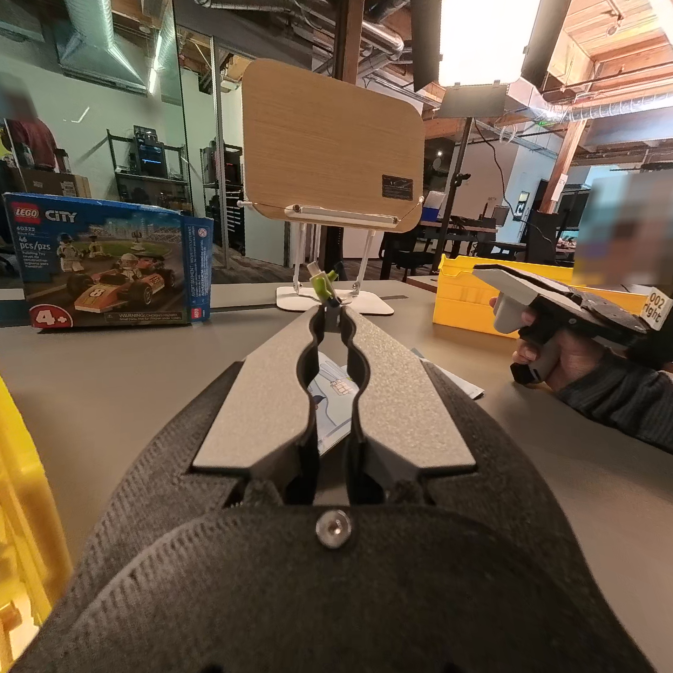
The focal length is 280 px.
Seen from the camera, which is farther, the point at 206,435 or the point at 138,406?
the point at 138,406

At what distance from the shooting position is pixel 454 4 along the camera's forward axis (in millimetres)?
643

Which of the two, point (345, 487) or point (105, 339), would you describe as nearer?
point (345, 487)

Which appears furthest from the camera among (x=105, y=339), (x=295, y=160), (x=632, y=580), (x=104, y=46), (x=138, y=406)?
(x=104, y=46)

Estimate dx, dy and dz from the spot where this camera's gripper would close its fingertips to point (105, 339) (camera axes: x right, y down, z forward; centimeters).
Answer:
(-27.1, 1.9, 18.0)

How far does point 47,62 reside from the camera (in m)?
4.145

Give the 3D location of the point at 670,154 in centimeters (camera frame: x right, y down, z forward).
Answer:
(541.9, -295.0, 458.3)

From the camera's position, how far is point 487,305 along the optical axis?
1.553 feet

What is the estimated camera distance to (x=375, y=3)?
2645mm

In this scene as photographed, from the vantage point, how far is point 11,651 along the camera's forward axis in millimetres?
104

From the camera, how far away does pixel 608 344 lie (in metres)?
0.271

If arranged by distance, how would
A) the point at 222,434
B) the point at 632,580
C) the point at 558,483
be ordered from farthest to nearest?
the point at 558,483 > the point at 632,580 > the point at 222,434

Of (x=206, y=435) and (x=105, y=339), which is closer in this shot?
(x=206, y=435)

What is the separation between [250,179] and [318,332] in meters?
0.428

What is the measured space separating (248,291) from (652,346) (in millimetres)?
581

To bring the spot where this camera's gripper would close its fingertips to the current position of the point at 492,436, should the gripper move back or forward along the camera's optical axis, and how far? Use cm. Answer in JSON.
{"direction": "back", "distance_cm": 8.1}

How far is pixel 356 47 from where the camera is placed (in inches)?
98.01

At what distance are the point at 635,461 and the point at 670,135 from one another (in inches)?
268.31

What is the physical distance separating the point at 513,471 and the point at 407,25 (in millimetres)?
4846

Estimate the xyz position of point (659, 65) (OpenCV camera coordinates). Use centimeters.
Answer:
(435.8, -366.3, 380.9)

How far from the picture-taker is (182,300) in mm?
379

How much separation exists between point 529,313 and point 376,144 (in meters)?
0.422

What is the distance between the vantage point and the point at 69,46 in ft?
13.617

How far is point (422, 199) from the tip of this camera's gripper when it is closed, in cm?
51.5

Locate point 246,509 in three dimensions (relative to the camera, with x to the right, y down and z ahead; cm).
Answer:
(-1.7, 3.2, 5.3)

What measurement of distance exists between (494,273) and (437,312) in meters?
0.221

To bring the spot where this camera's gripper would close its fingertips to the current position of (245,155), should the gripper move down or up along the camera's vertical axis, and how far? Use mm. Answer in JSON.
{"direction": "up", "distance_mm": 267}
